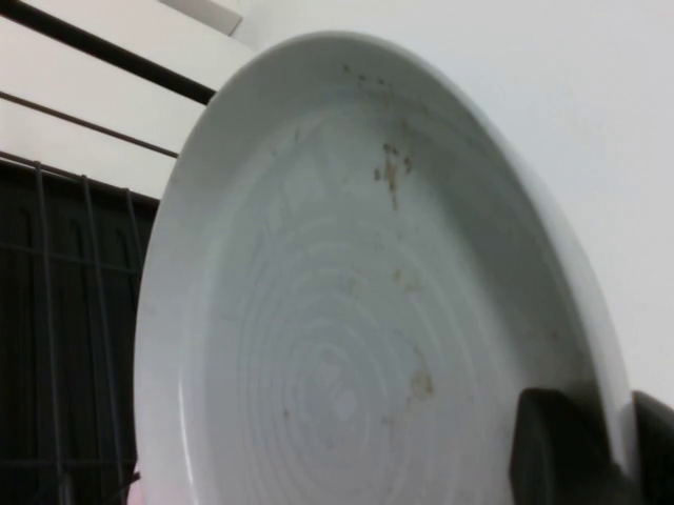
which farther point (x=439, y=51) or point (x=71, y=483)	point (x=439, y=51)
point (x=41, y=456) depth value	12 in
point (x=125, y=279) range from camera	16 in
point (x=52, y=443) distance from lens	12 in
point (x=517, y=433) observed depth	5 in
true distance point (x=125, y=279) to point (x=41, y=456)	5 in
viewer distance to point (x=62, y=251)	15 in
